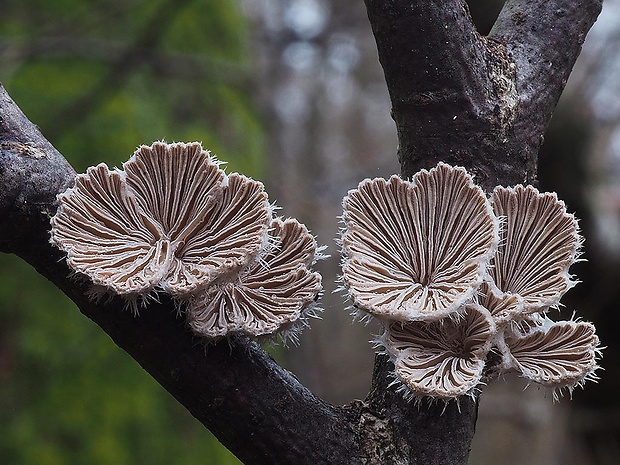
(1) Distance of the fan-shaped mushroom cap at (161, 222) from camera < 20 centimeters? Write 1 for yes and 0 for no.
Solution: 1
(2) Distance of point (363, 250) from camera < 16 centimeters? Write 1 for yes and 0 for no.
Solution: 1
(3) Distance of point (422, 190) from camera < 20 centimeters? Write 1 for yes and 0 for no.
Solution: 1
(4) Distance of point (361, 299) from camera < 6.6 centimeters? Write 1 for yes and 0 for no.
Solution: 0
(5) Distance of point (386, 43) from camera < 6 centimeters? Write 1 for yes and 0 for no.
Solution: 0
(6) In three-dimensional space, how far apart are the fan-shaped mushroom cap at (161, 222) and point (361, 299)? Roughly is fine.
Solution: Roughly 1 inch.
